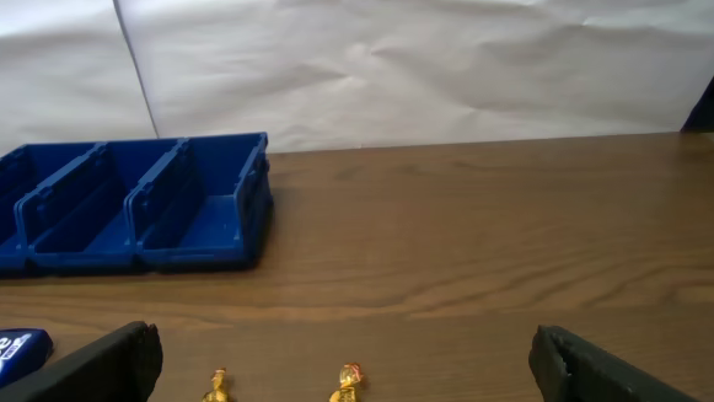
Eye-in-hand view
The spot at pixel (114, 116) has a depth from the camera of 58.2 centimeters.
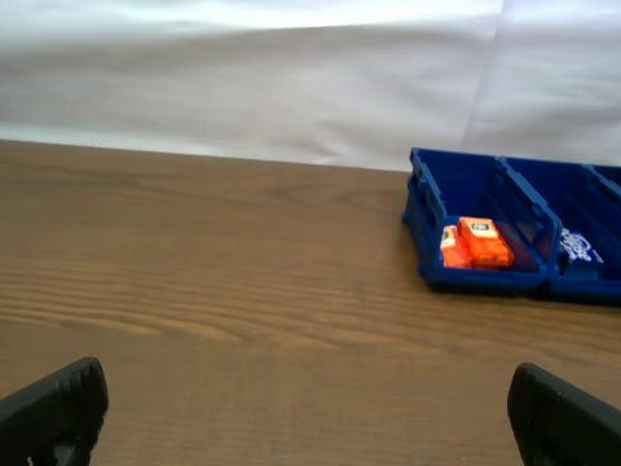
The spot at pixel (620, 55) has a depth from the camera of 53.4 centimeters.
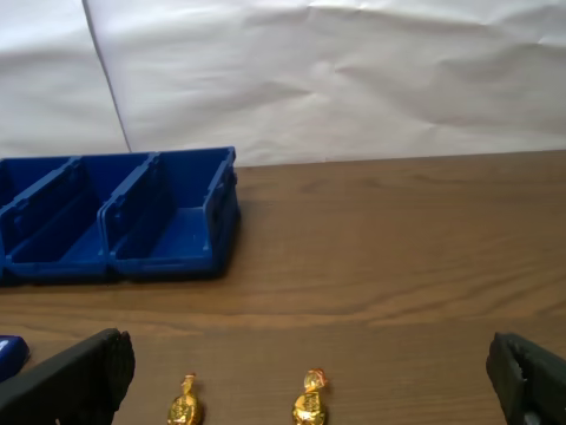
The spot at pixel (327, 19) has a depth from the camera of 51.1 centimeters.
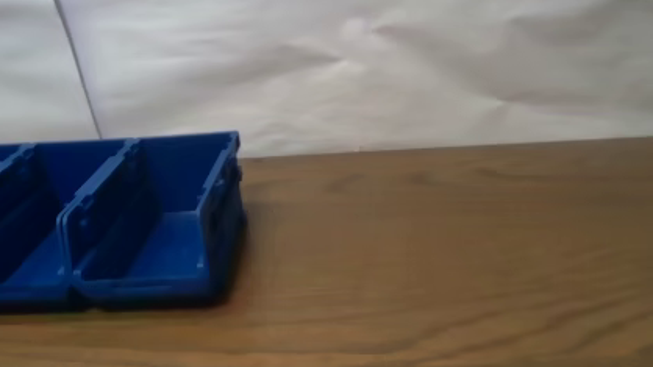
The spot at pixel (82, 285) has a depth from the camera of 36.4 centimeters.
